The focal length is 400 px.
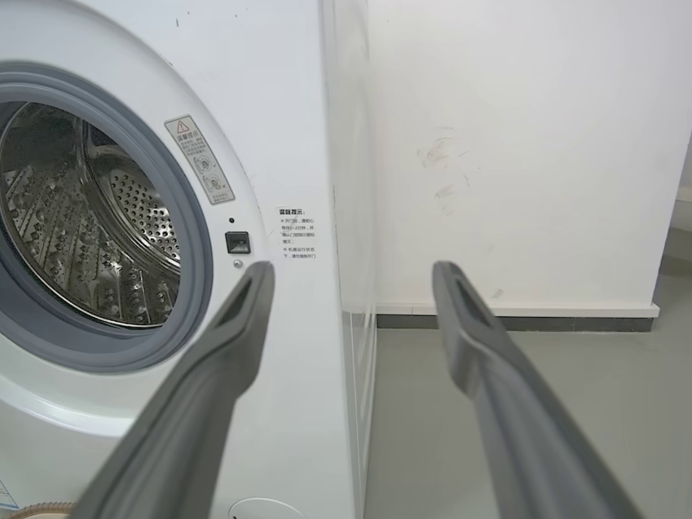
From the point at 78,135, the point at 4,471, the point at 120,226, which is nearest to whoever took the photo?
the point at 4,471

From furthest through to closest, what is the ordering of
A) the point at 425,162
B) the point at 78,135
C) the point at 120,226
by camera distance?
the point at 425,162 → the point at 120,226 → the point at 78,135

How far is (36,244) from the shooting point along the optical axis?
66.1 centimetres

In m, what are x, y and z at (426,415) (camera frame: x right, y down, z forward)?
(0.161, 0.311, 0.806)

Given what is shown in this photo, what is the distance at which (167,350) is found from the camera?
1.480ft

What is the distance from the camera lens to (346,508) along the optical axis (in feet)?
1.64

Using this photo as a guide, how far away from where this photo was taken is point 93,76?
0.34 m

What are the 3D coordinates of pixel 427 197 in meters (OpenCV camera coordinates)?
(0.193, -0.147, 0.952)

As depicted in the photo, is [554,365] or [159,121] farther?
[554,365]

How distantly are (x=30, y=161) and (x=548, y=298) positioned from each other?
43.97 inches

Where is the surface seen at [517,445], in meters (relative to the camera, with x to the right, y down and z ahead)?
(0.029, 0.031, 0.068)

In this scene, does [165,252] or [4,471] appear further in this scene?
[165,252]

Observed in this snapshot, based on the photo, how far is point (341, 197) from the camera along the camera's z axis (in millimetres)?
376

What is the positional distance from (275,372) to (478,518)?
429 millimetres

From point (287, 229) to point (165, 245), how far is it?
23.25 inches

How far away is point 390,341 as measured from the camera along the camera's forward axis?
1045 millimetres

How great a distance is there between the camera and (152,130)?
35.3cm

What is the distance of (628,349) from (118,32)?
1.13 m

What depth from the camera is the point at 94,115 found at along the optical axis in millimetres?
348

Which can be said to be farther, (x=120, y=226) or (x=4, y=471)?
(x=120, y=226)

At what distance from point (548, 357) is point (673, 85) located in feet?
2.07

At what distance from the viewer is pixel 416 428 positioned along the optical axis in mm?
777

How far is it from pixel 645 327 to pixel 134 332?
1.13 m
